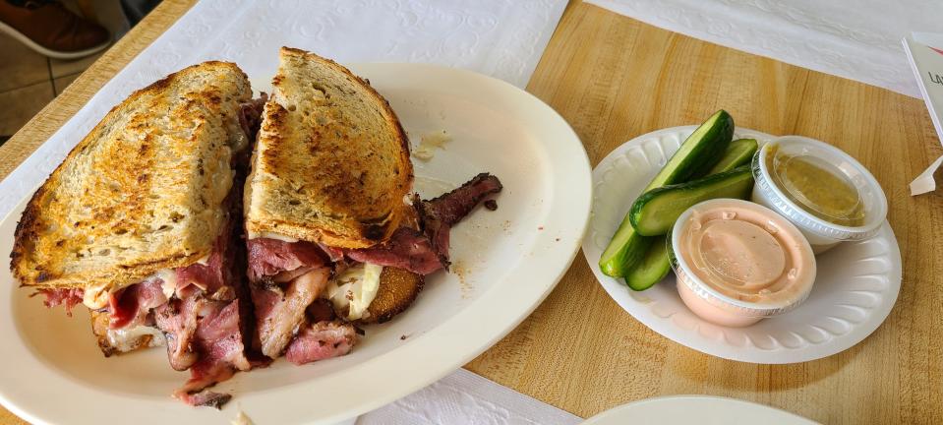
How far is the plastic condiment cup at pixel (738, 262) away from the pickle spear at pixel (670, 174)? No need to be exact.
61 millimetres
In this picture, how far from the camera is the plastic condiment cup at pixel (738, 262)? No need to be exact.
292 millimetres
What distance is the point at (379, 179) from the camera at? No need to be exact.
331 millimetres
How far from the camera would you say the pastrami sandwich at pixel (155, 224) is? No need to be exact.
299 millimetres
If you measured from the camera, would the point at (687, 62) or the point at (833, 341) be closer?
the point at (833, 341)
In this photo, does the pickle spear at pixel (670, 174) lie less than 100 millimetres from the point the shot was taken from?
no
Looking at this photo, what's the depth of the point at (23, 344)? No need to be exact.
292 millimetres
